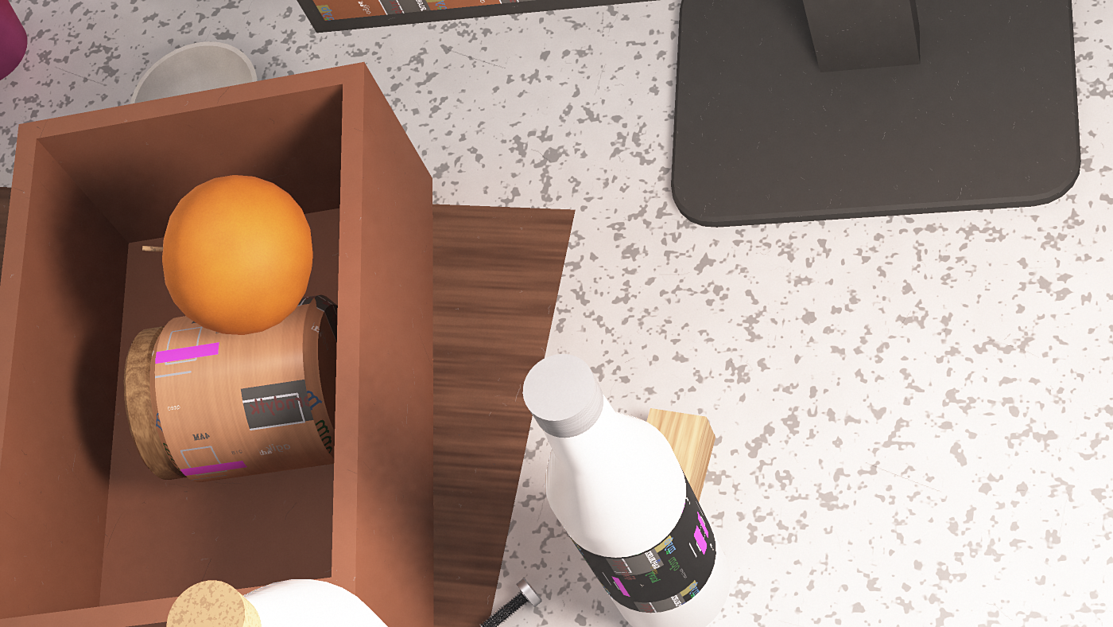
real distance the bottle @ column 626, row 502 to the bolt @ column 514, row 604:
6.8 inches
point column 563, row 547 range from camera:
40.9 inches
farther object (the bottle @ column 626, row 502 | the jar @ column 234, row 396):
the jar
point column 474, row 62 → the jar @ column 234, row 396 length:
11.1 inches
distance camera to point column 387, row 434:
39.7 inches
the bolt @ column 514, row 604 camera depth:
40.2 inches
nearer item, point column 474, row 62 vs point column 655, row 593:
point column 655, row 593
